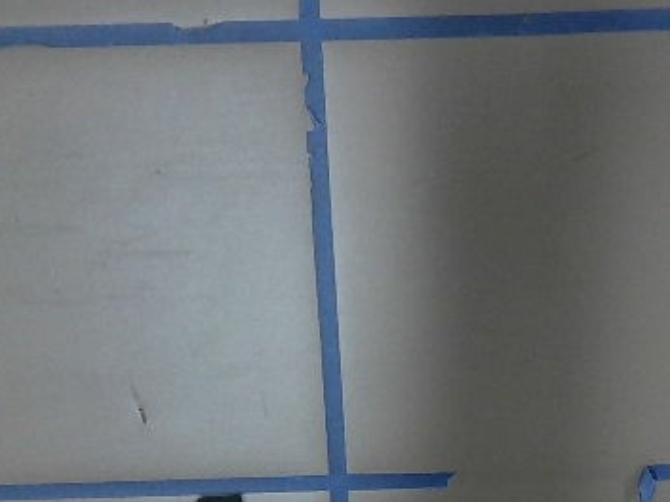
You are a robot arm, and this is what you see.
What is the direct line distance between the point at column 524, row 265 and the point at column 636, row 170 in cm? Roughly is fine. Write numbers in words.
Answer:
Seven centimetres
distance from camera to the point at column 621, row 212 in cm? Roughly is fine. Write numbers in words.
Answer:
Forty-three centimetres
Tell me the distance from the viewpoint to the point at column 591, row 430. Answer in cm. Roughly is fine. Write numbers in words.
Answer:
Forty-six centimetres
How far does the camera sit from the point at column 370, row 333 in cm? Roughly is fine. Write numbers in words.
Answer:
Forty-six centimetres
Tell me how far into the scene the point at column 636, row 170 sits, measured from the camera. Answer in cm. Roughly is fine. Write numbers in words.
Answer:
Forty-two centimetres
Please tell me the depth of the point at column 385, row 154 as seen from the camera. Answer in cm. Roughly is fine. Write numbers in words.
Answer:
Forty-three centimetres
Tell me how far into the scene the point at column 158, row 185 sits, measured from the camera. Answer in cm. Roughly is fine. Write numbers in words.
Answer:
Forty-five centimetres
